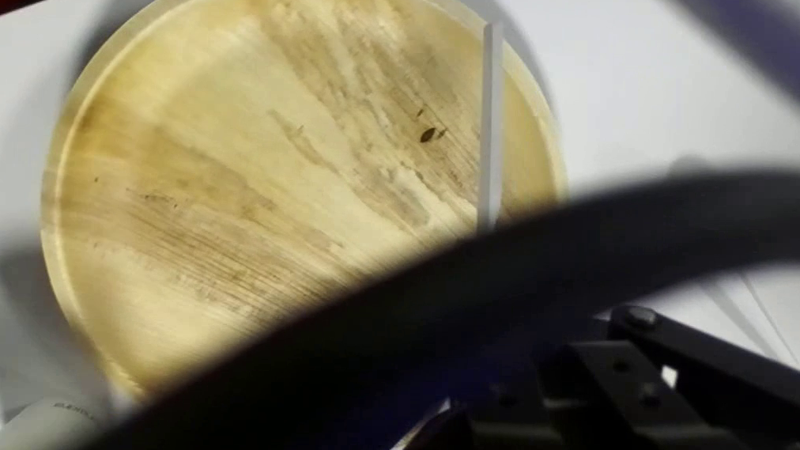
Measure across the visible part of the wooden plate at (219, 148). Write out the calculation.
Actual size ≈ 22.8 cm
Edge pixels: (44, 253), (478, 33)
Apparent size = √((478 − 44)² + (253 − 33)²) = 487 px
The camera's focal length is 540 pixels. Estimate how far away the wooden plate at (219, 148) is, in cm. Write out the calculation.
Distance = focal length × actual size ÷ apparent size = 540 × 22.8 ÷ 487 = 25.3 cm
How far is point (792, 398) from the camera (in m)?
0.09
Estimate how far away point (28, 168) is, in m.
0.27
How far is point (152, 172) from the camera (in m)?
0.27
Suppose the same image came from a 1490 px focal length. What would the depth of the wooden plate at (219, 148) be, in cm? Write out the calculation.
Distance = focal length × actual size ÷ apparent size = 1490 × 22.8 ÷ 487 = 69.8 cm
